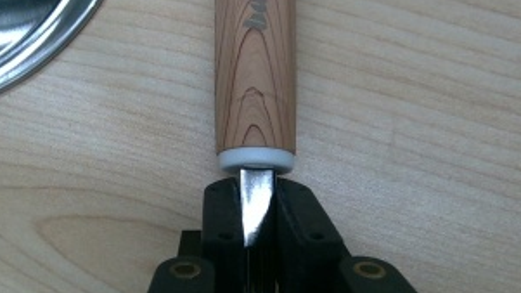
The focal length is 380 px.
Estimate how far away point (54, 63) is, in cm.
12.2
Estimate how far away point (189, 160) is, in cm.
11.5
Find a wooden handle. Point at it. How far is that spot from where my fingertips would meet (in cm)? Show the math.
Where the fingertips would meet: at (252, 207), depth ≈ 11.2 cm
Wooden handle: at (255, 0), depth ≈ 8.4 cm
Forward = object depth - fingertip depth = 8.4 - 11.2 = -2.8 cm
Right of the fingertips ≈ -0.1 cm
Down from the fingertips ≈ -4.8 cm
Straight-line distance = √(forward² + right² + down²) = √((-2.8)² + (-0.1)² + (-4.8)²) = 5.6 cm
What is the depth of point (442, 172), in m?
0.110
